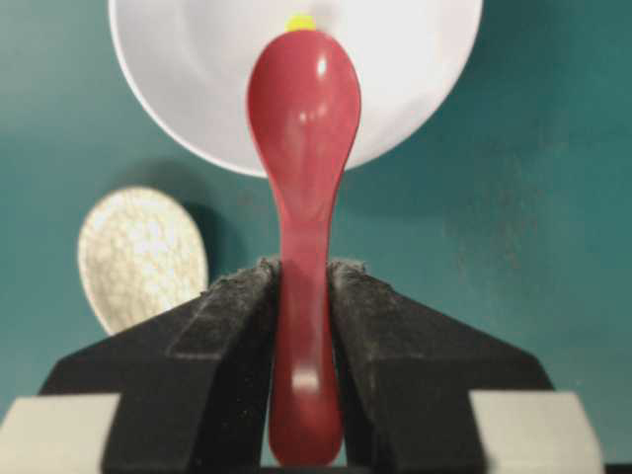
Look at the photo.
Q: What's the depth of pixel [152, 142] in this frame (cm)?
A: 32.5 centimetres or so.
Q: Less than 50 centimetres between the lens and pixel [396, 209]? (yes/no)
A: Yes
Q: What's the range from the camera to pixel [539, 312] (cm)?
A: Close to 30.2 centimetres.
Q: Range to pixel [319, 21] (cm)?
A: The camera is 30.0 centimetres from pixel [319, 21].
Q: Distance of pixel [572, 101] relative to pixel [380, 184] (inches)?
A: Straight line: 3.8 inches.
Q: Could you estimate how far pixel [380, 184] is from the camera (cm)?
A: The camera is 31.0 centimetres from pixel [380, 184].
